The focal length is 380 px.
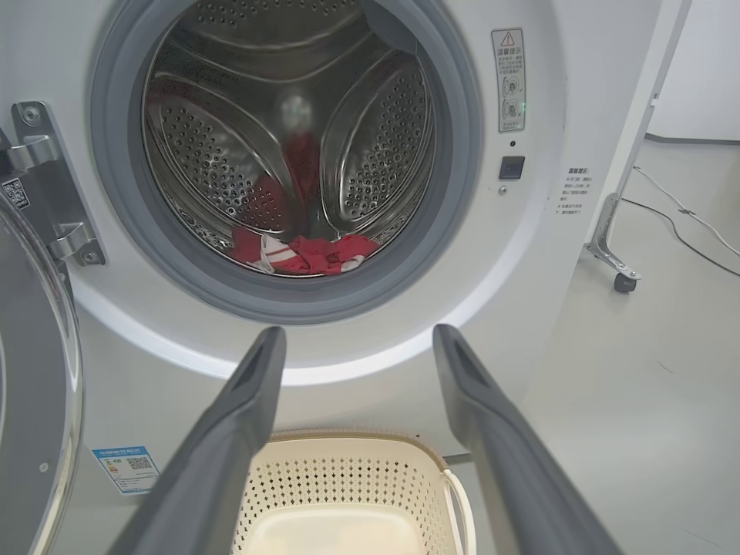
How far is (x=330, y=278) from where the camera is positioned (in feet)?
1.337

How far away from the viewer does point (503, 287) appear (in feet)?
1.260

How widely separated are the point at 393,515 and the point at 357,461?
91 millimetres

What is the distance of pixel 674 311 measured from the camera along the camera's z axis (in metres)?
0.935

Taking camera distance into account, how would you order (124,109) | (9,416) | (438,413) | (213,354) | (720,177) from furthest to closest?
(720,177), (438,413), (213,354), (124,109), (9,416)

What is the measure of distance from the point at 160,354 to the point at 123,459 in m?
0.178

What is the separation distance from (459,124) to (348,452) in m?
0.376

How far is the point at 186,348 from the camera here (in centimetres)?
37.9

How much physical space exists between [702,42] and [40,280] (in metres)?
3.208

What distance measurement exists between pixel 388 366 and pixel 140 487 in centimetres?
35.7

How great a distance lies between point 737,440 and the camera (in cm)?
62.6

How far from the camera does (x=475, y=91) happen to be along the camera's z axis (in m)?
0.292

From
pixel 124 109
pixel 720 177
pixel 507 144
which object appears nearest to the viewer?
pixel 124 109

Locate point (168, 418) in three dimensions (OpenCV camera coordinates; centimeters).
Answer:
(-22.2, 15.7, 40.5)

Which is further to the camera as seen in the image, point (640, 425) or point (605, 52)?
point (640, 425)

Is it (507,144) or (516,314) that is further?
(516,314)

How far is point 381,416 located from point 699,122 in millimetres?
3139

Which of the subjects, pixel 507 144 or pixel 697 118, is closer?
pixel 507 144

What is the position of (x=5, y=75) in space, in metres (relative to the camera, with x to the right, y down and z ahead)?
(-0.249, -0.139, 0.232)

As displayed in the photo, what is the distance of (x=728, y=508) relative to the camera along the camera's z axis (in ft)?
1.724

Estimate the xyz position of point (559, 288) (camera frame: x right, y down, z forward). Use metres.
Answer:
(0.197, 0.013, 0.400)

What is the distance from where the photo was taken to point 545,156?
1.073 ft

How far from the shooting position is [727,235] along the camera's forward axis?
1335 millimetres
